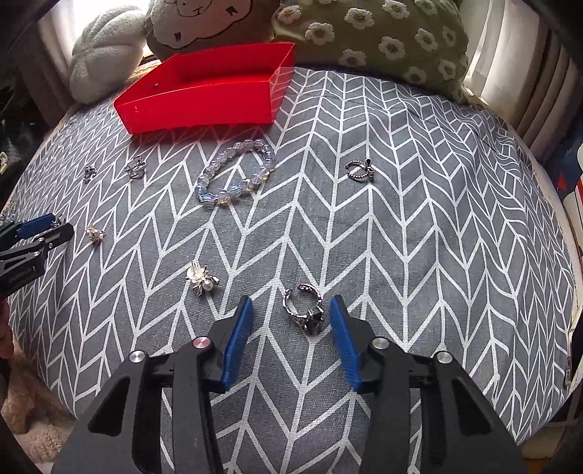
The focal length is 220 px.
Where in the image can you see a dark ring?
(360,170)

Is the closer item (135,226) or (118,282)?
(118,282)

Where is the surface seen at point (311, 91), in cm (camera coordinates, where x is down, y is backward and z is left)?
(-19.9, -24.7, -2.9)

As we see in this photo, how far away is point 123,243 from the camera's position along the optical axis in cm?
14.8

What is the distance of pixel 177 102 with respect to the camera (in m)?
0.18

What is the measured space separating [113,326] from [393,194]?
24.0cm

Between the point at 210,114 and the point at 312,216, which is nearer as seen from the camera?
the point at 312,216

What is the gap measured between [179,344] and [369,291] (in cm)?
12.3

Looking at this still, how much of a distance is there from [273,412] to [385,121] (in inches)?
11.12

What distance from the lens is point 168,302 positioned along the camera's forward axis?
0.421ft

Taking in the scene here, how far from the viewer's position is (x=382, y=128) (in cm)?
20.7

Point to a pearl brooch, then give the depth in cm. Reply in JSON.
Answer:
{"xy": [200, 279], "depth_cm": 12.8}

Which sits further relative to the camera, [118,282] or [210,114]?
[210,114]

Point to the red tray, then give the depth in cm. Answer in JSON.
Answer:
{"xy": [204, 106], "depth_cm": 18.6}

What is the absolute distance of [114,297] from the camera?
127 millimetres

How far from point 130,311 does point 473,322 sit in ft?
0.81

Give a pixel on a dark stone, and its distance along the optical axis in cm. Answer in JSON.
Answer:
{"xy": [315, 317], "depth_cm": 11.5}

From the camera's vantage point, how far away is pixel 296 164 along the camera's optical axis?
18.0 cm

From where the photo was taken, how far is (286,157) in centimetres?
18.3

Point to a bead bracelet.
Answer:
(237, 175)

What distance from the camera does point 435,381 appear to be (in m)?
0.05

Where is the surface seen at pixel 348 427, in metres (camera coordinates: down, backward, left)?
(0.104, -0.091, -0.033)
